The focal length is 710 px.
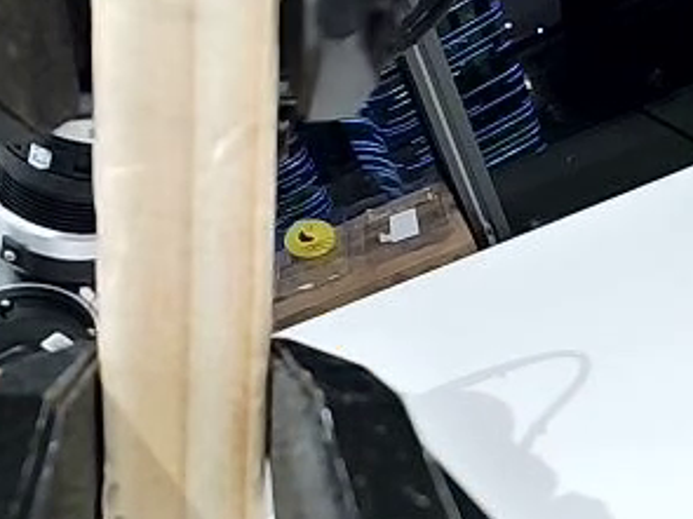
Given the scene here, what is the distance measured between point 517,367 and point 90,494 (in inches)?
16.69

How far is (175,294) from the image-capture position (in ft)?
0.289

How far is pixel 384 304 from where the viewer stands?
614 millimetres

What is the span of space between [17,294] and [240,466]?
21.1cm

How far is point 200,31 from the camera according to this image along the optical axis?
0.284 ft

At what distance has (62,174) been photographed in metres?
0.252

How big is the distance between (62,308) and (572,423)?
29.0cm

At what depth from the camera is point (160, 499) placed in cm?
8.9

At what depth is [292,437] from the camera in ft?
0.271

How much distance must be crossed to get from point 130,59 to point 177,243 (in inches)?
0.91

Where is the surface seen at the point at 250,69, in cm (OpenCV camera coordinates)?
(-1.2, -2.3, 8.8)

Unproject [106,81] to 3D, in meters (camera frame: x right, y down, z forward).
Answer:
(-0.029, -0.022, 0.086)

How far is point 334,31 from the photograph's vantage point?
0.114 m

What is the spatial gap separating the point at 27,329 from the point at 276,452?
0.210m

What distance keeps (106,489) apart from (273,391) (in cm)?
2.5

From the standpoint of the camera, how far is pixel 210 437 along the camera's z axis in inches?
3.56

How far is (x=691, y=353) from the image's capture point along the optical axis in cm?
44.0

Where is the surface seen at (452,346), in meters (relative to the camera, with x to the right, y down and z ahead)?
(0.072, 0.062, 0.528)

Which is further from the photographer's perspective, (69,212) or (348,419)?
(69,212)
